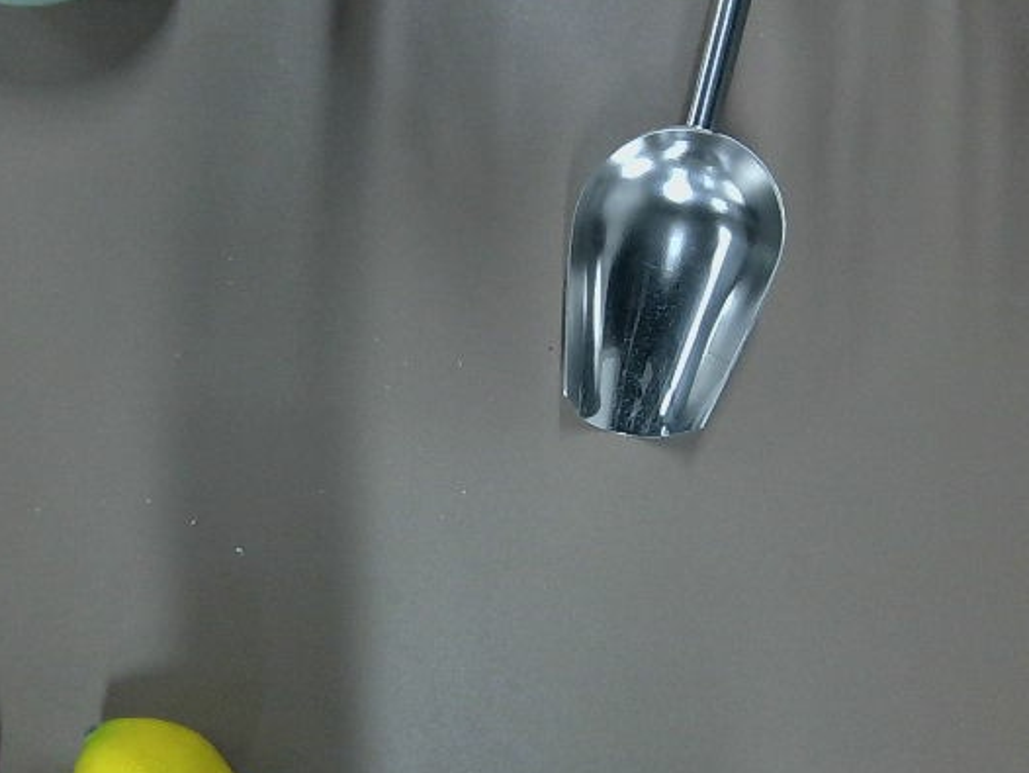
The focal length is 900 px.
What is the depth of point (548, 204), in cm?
45.3
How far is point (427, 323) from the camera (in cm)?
45.0
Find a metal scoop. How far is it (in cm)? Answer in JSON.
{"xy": [679, 222], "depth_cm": 42.0}
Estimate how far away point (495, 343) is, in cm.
45.1
